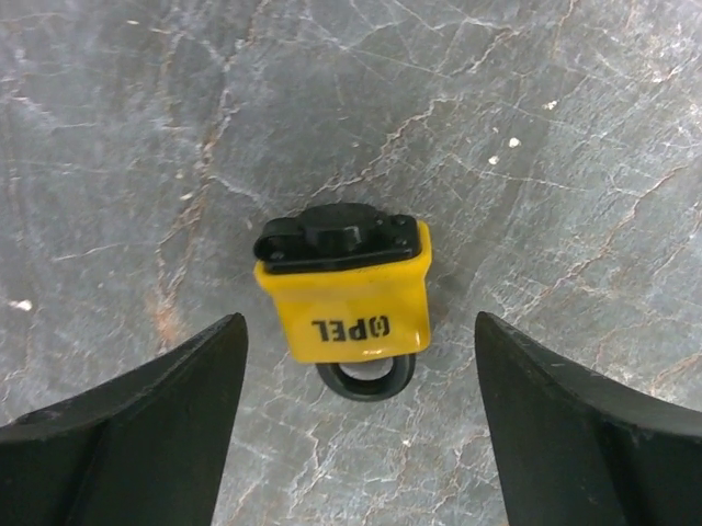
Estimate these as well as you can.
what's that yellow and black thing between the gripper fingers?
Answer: it's a small yellow plastic-looking piece with dark lettering, a black top and a black loop, but i can't tell exactly what it's for.
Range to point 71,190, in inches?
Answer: 6.2 inches
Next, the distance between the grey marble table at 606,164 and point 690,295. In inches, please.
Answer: 2.1 inches
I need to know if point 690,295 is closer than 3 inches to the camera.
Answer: no
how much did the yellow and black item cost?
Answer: there's no way to tell what it cost from this photo.
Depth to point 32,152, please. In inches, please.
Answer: 6.1 inches
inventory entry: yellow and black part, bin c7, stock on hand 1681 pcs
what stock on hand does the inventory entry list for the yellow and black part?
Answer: 1681 pcs
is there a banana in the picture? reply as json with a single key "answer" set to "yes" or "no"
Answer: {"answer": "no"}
